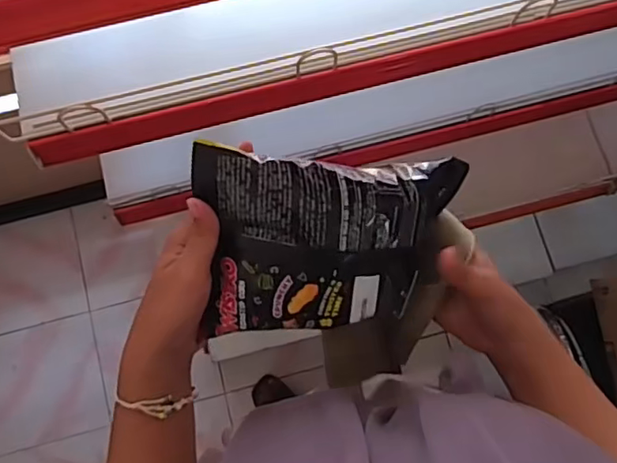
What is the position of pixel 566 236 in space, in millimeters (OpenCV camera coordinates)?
(767, 15, 1676)

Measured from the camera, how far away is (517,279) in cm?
143.4

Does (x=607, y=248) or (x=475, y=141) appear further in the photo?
(x=607, y=248)

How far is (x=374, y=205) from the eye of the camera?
39.6cm

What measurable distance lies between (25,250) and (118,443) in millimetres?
1275

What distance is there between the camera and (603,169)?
3.512 ft

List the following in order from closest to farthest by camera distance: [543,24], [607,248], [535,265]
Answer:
[543,24], [535,265], [607,248]

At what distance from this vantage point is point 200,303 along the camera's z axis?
396 millimetres

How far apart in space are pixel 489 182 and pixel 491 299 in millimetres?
729

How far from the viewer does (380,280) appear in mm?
417

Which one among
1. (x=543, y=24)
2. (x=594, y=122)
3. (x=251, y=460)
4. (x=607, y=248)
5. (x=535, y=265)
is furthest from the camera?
(x=607, y=248)

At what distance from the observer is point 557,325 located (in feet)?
3.499

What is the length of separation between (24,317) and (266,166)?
4.450 feet

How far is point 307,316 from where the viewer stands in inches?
15.90

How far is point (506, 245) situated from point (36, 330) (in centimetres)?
120.8

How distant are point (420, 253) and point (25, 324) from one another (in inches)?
52.91

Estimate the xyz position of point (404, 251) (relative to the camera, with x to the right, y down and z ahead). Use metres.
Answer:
(0.071, 0.015, 0.418)

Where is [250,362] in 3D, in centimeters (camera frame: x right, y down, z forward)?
(-14.6, 32.7, 142.1)

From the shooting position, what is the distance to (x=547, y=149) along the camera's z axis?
3.575 ft

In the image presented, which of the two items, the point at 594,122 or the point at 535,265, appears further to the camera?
the point at 535,265

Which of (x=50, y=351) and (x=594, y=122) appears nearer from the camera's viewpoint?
(x=594, y=122)

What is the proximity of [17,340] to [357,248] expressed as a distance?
1356 mm

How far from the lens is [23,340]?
1.460 m
